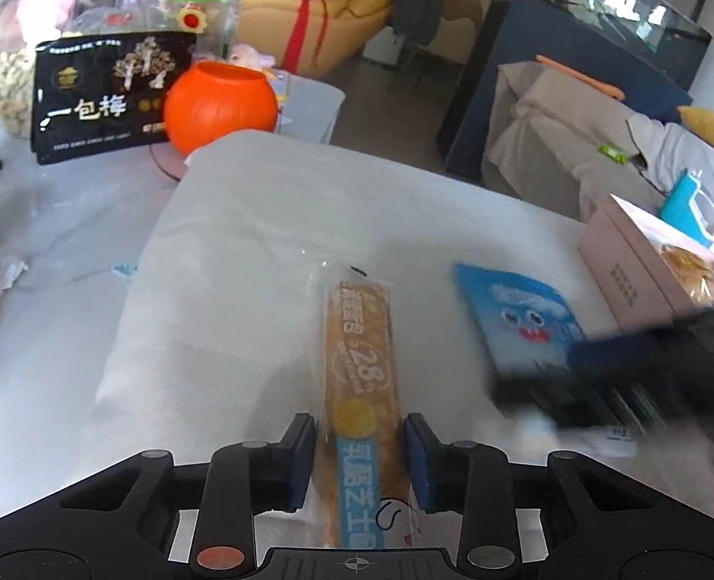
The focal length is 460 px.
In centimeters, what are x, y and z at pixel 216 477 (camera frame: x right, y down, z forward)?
(-2.8, 3.7, 8.2)

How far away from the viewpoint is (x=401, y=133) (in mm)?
2279

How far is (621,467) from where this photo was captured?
0.211 metres

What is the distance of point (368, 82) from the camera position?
305.9 centimetres

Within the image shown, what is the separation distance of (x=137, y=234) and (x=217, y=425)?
0.330 m

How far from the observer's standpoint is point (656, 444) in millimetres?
234

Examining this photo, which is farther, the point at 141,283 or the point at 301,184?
the point at 301,184

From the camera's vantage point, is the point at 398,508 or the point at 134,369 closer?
the point at 398,508

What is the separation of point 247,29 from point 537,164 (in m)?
1.142

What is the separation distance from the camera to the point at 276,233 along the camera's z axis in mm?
284

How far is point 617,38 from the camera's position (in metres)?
1.651

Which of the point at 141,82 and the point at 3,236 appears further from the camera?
the point at 141,82

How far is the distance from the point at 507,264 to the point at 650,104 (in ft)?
6.367

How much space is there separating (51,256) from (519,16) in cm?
186.7

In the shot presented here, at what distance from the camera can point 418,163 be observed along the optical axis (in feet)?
6.591

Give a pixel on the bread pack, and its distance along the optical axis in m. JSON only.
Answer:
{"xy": [361, 394], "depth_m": 0.145}

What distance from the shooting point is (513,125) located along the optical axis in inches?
62.73

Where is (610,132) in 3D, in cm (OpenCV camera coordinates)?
(99.9, -63.7, 154.7)
